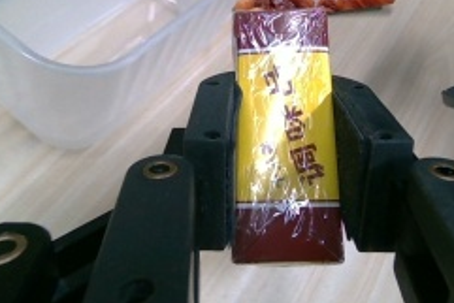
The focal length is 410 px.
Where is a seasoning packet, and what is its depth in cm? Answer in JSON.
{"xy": [289, 230], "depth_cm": 9.7}
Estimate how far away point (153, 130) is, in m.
0.231
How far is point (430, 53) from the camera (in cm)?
36.7
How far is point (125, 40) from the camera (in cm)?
25.3
